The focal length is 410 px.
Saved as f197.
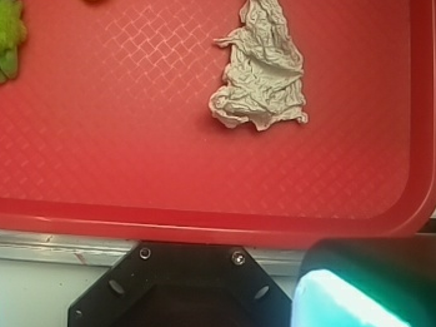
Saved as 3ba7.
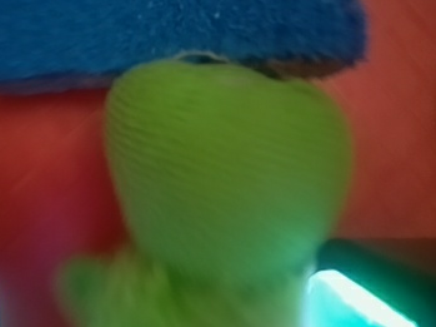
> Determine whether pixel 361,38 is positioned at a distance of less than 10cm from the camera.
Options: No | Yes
Yes
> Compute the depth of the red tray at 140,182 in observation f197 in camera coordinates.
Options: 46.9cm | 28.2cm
28.2cm
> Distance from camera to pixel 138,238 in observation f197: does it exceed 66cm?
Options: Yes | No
No
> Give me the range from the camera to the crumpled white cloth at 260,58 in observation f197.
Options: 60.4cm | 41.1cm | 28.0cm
28.0cm
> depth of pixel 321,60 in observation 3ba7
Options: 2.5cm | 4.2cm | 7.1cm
7.1cm
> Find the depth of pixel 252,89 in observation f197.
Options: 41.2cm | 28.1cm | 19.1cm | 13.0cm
28.1cm
